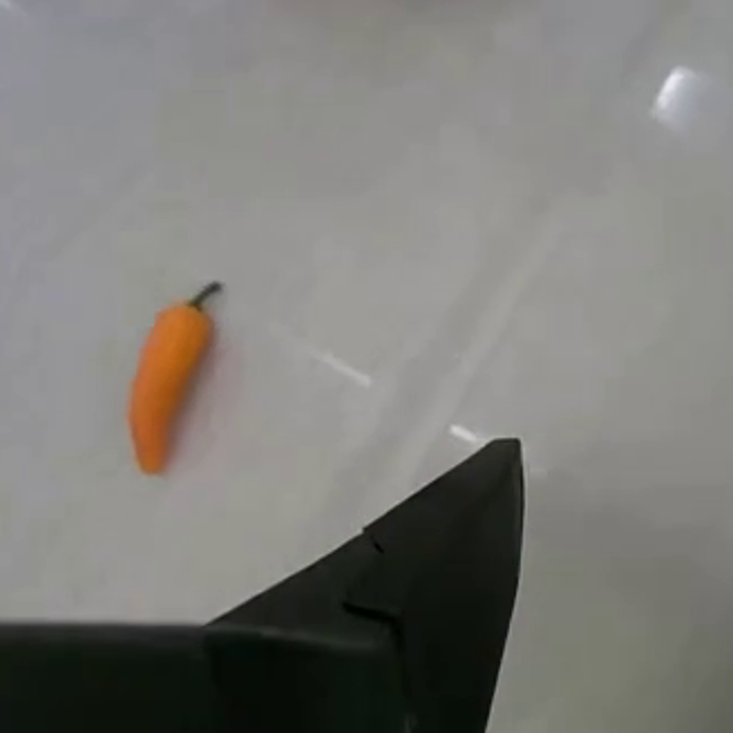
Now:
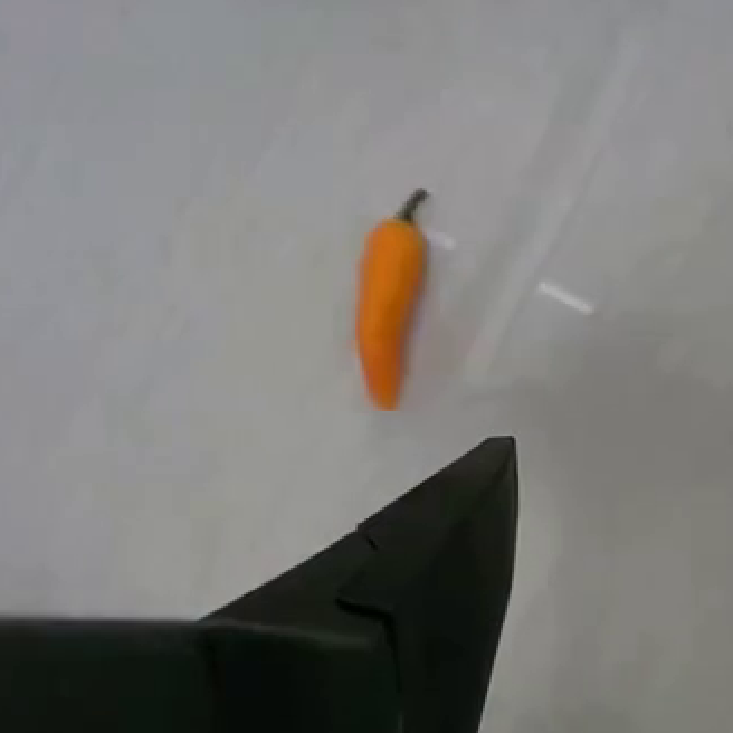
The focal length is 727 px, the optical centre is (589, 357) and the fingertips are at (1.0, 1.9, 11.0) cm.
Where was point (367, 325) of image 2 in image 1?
[142, 396]
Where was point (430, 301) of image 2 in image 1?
[211, 385]
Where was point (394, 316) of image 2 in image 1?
[170, 390]
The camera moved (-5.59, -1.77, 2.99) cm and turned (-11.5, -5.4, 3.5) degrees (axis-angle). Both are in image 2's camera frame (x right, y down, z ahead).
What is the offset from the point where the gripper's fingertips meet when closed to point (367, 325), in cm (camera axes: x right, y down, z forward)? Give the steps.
In image 1: (142, 396)
Lens distortion: small
With the camera's turn undone = (142, 396) rotated by (11.5, 5.4, -3.5) degrees = (228, 275)
Shift in x = 228 − 367 = -139 px
Pixels from centre = 228 − 589 = -361 px
Depth = (focal length × move right − pixels from centre × move ahead) / shift = (727 × (-5.59) − (-361) × 2.99) / (-139) = (-4063.93 − (-1079.39)) / (-139) = -2984.54 / (-139) = 21.5 cm
Right of the camera = (x − centre x) × depth / focal length = (367 − 589) × 21.5 / 727 = -6.6 cm
Down from the camera = (y − centre y) × depth / focal length = (325 − 357) × 21.5 / 727 = -0.9 cm
From the fingertips = (right, down, depth) − fingertips = (-6.6, -0.9, 21.5) − (1.0, 1.9, 11.0) = (-7.6, -2.8, 10.5) cm
Between the fingers? no
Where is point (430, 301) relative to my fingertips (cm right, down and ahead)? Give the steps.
In image 1: (211, 385)
Lens distortion: small
With the camera's turn undone = (211, 385) rotated by (11.5, 5.4, -3.5) degrees = (289, 260)
Shift in x = 289 − 430 = -141 px
Pixels from centre = 289 − 589 = -300 px
Depth = (focal length × move right − pixels from centre × move ahead) / shift = (727 × (-5.59) − (-300) × 2.99) / (-141) = (-4063.93 − (-897)) / (-141) = -3166.93 / (-141) = 22.5 cm
Right of the camera = (x − centre x) × depth / focal length = (430 − 589) × 22.5 / 727 = -4.9 cm
Down from the camera = (y − centre y) × depth / focal length = (301 − 357) × 22.5 / 727 = -1.7 cm
From the fingertips = (right, down, depth) − fingertips = (-4.9, -1.7, 22.5) − (1.0, 1.9, 11.0) = (-5.9, -3.6, 11.5) cm
Between the fingers? no
